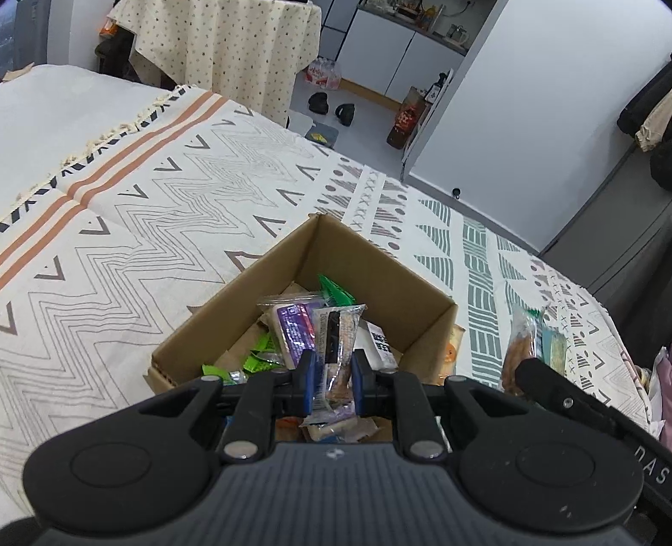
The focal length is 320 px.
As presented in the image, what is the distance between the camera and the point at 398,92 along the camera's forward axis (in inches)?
89.67

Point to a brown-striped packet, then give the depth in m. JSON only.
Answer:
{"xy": [337, 342], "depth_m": 0.141}

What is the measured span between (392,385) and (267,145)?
0.530m

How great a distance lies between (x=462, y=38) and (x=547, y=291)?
264.2 centimetres

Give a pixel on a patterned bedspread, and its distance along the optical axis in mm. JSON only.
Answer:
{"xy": [167, 201], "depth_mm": 372}

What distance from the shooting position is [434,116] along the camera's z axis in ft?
4.548

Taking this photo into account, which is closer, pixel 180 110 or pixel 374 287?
pixel 374 287

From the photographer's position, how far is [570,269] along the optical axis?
1.289 metres

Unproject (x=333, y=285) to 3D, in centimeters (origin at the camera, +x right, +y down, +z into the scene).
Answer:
(-0.3, 1.2, 30.6)

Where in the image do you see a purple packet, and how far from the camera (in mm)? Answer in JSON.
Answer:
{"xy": [295, 327], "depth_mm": 248}

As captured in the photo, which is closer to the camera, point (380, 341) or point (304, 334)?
point (304, 334)

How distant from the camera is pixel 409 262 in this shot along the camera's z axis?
1.477 ft

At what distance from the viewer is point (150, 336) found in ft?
0.814

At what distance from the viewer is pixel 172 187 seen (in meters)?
0.393

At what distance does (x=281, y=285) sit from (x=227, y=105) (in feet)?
1.576

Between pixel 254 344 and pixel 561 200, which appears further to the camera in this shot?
pixel 561 200

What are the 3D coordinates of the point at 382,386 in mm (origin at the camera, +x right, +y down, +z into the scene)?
(16, 38, 102)

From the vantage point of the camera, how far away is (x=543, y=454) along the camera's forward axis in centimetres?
4.8

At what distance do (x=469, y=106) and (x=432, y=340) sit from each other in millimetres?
1351

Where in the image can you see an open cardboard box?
(269,291)

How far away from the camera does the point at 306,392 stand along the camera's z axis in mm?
97
